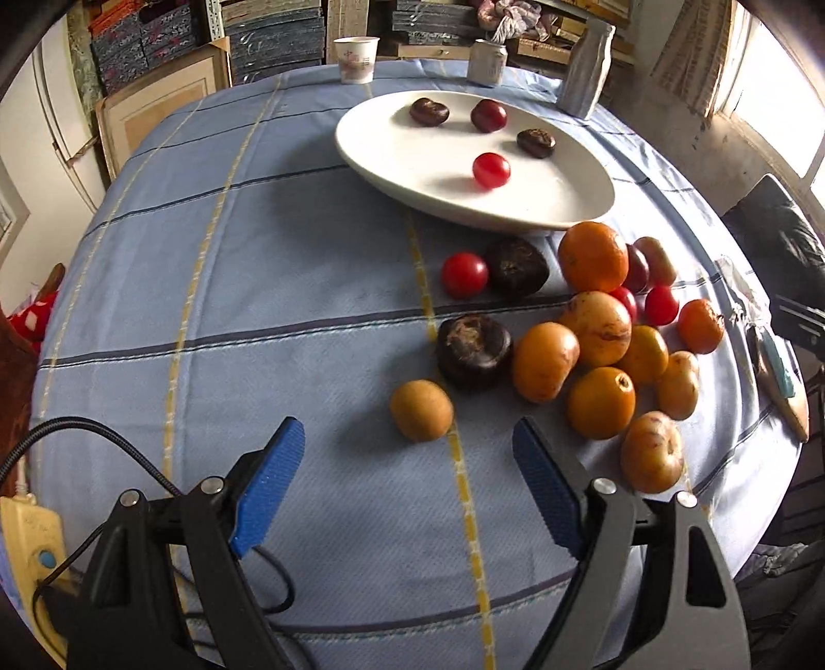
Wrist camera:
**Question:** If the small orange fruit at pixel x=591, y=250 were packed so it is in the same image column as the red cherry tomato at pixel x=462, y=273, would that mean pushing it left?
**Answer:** yes

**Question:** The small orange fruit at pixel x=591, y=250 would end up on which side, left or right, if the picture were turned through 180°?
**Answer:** left

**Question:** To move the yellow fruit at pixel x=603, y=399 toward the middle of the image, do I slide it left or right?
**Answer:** left

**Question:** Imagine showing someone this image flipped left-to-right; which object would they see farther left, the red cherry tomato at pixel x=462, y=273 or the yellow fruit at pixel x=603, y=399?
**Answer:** the yellow fruit

